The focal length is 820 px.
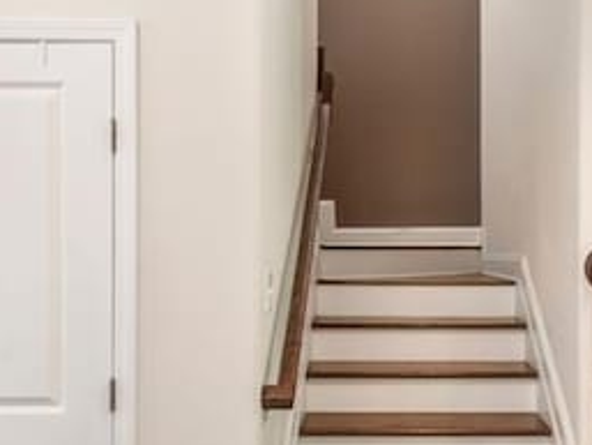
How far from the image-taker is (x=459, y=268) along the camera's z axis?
15.9 feet

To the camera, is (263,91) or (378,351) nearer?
(263,91)

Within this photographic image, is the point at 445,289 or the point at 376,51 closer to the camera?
the point at 445,289

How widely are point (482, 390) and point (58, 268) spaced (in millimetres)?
1730

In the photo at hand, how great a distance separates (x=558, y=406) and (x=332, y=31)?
11.1 feet

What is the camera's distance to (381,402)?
10.7ft

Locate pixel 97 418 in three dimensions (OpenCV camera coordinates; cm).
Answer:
(-54, 55, 234)

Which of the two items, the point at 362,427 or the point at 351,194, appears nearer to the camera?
the point at 362,427

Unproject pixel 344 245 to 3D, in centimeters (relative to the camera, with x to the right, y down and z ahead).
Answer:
(31, 14, 502)

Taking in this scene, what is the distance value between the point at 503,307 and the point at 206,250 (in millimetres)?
1862

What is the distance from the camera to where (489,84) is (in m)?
4.82

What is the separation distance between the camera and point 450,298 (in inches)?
146

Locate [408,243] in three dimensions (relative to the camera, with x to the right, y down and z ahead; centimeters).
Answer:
(72, 13, 515)

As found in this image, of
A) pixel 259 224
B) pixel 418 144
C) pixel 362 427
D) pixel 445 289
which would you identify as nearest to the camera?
pixel 259 224

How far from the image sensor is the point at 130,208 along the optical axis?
2361 mm

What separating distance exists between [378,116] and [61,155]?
3.42 meters

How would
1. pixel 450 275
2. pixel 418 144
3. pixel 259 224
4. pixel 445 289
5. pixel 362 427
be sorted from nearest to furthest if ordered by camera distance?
pixel 259 224 < pixel 362 427 < pixel 445 289 < pixel 450 275 < pixel 418 144

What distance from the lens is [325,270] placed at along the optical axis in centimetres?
476

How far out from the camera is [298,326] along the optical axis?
2.78 m

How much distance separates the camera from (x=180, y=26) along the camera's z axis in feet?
7.84

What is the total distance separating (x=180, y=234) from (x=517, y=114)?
7.50ft

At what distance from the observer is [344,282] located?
3822 mm

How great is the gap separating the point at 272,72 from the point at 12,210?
2.97 ft
